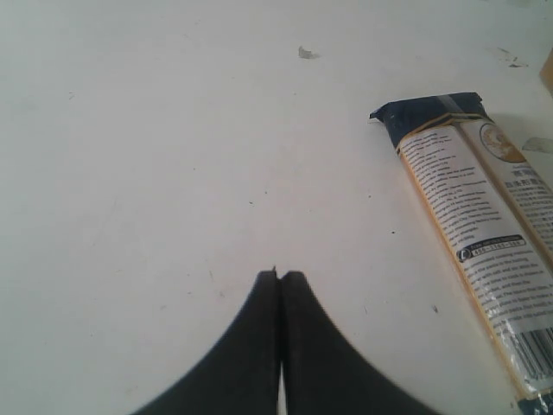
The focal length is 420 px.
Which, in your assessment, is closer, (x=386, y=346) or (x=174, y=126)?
(x=386, y=346)

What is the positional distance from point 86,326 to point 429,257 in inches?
8.42

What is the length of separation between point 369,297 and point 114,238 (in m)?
0.175

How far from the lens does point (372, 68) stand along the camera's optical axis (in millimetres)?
466

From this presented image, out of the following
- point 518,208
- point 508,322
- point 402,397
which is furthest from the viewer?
point 518,208

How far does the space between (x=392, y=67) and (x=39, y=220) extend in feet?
1.217

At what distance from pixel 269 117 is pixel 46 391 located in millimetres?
272

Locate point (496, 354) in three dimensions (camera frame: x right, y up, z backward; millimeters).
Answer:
(117, -88, -228)

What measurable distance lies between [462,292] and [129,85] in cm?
36.6

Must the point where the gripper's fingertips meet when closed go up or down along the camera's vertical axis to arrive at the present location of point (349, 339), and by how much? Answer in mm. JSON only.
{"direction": "down", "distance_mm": 52}

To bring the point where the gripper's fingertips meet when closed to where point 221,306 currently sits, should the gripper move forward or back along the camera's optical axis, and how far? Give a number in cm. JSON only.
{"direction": "forward", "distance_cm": 13.5}

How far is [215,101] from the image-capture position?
422 mm

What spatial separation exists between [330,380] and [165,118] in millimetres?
365

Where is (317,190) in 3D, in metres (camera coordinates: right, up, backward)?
(0.032, -0.002, -0.325)

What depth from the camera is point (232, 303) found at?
0.256m

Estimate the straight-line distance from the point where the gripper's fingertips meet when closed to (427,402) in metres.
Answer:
0.141

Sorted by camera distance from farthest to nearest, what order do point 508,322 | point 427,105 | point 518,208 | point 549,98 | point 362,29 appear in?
point 362,29, point 549,98, point 427,105, point 518,208, point 508,322

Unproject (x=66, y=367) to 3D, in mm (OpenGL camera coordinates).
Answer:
(-112, -96, -231)

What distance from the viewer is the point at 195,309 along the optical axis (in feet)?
0.832

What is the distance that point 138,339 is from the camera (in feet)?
0.792

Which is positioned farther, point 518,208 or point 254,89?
point 254,89

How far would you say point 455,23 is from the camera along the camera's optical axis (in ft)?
1.795

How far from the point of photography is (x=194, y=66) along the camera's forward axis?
1.562 ft

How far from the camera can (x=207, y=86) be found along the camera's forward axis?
443 millimetres

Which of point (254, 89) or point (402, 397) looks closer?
point (402, 397)

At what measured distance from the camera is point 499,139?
12.46 inches

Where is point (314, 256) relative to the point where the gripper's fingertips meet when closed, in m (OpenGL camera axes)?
(0.024, -0.013, -0.160)
